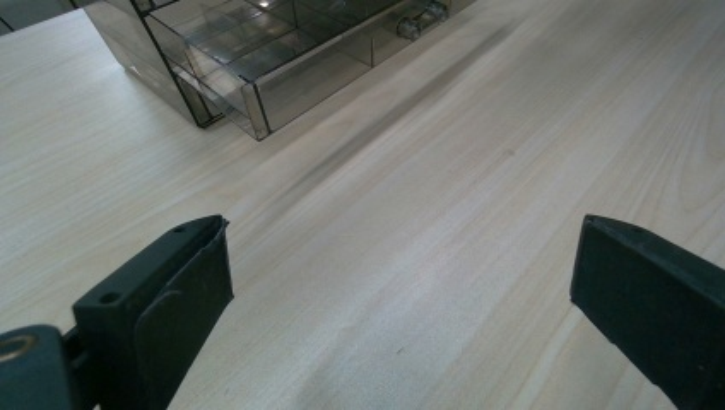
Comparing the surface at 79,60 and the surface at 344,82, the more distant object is the surface at 79,60.
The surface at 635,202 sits 17.0 cm from the camera.
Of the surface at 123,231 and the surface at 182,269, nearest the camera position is the surface at 182,269.
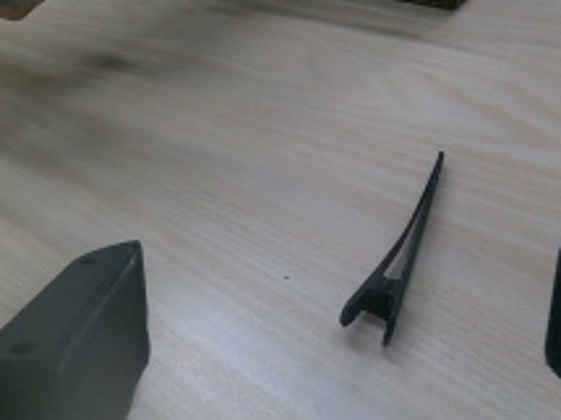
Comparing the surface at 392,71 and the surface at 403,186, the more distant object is the surface at 392,71.
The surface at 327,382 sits 15.5 cm from the camera.
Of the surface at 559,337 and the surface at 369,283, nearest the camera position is the surface at 559,337.
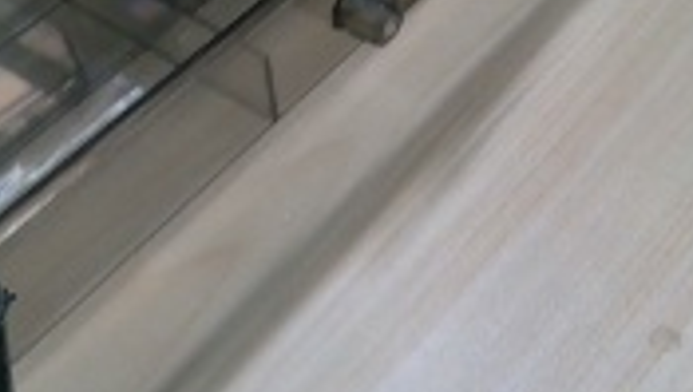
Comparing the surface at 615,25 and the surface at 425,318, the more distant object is the surface at 615,25.
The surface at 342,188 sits 20.1 cm from the camera.
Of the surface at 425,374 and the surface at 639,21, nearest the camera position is the surface at 425,374.
